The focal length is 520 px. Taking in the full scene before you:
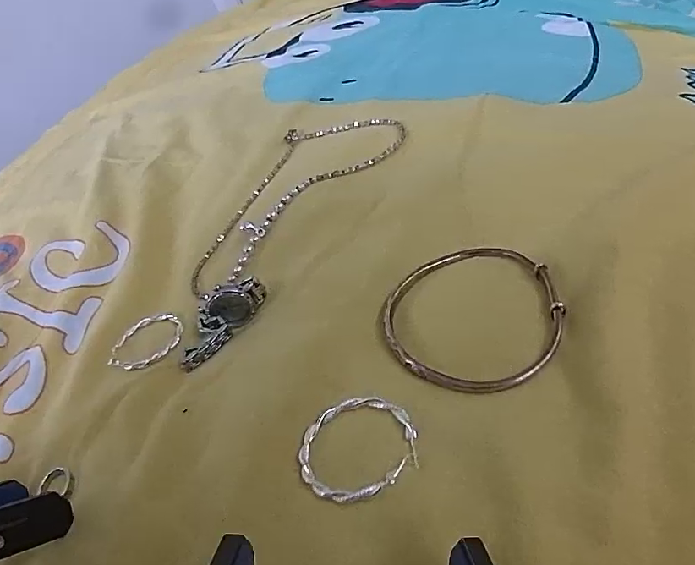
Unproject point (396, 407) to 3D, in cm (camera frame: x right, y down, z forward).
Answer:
(1.7, 4.2, 17.1)

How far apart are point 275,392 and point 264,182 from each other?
0.16 metres

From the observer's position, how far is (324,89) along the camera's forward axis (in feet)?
1.29

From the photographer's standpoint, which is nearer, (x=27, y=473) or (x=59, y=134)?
(x=27, y=473)

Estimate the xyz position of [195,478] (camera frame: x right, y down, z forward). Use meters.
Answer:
(-0.055, 0.068, 0.171)

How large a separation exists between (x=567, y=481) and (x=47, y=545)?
194 mm

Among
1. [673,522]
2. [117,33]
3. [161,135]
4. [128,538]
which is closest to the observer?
[673,522]

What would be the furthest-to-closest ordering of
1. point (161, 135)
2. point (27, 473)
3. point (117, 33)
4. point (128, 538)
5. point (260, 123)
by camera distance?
1. point (117, 33)
2. point (161, 135)
3. point (260, 123)
4. point (27, 473)
5. point (128, 538)

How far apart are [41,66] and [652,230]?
1.79 m

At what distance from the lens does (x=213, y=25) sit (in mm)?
857

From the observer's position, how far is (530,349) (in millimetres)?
173

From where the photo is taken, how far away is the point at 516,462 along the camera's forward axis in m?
0.14

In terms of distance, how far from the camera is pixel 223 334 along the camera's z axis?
0.737 ft

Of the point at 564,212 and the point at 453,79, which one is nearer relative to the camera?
the point at 564,212

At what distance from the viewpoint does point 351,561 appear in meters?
0.13

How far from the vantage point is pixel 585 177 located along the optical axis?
0.23 meters

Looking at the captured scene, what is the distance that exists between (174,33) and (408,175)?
6.812 feet

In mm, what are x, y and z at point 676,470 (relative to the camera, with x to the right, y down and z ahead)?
(98, 49, 124)

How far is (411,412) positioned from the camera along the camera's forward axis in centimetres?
16.8

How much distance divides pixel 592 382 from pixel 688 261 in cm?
7.4

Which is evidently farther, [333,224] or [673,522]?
[333,224]

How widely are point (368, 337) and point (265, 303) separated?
5.6 cm

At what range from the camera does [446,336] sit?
18.8 centimetres
